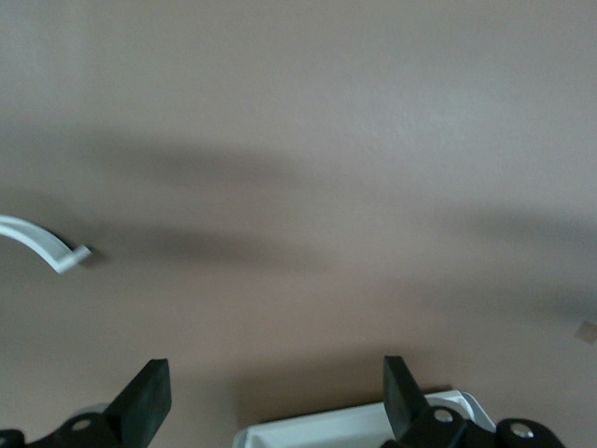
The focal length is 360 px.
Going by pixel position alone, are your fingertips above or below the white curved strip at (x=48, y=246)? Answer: below
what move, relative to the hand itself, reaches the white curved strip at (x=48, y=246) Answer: 23.3 cm to the left, 2.8 cm up, 18.3 cm forward
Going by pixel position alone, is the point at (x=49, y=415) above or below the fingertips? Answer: below
